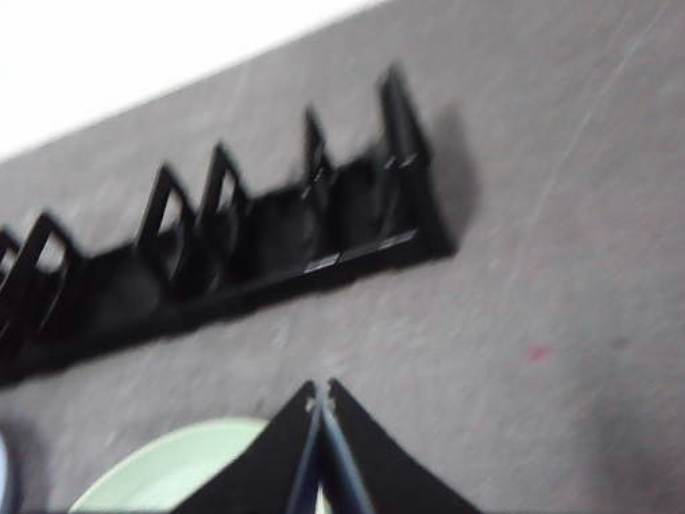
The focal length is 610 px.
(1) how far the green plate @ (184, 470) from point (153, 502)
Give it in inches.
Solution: 1.0 inches
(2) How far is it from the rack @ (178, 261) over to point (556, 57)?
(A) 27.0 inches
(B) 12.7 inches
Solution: (B)
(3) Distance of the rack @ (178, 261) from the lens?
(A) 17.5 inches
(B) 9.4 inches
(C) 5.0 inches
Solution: (A)
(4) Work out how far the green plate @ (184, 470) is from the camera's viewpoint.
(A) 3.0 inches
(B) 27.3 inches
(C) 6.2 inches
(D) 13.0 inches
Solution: (D)
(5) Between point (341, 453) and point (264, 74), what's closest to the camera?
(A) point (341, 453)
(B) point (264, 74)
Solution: (A)
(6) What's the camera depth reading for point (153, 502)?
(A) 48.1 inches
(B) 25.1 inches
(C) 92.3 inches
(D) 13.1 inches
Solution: (D)
